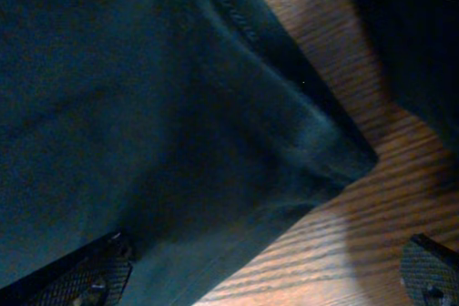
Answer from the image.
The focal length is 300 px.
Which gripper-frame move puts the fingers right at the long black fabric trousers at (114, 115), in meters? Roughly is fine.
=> 0.05 meters to the left, 0.04 meters up, 0.03 meters forward
